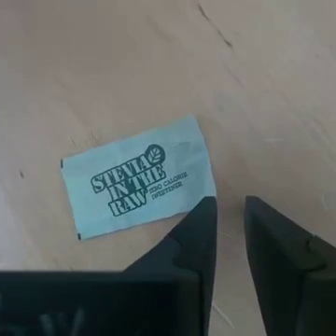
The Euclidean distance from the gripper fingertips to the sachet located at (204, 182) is 0.017 meters.
